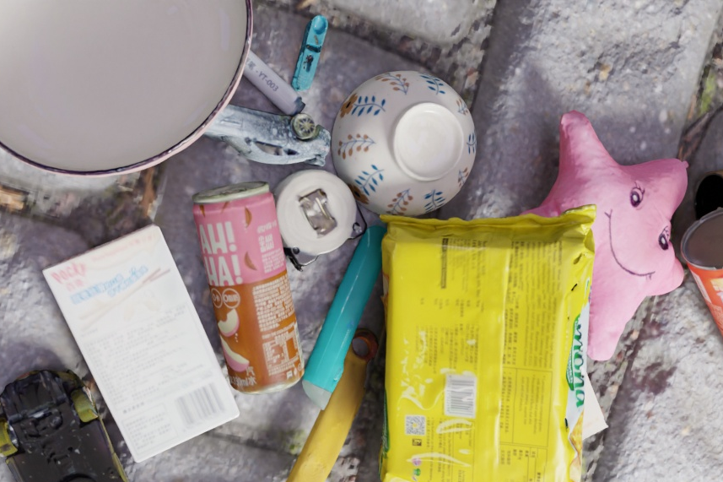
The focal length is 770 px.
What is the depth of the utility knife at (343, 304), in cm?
60.1
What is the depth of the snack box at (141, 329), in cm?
56.4
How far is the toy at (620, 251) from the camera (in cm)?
63.5
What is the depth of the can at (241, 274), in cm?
55.9
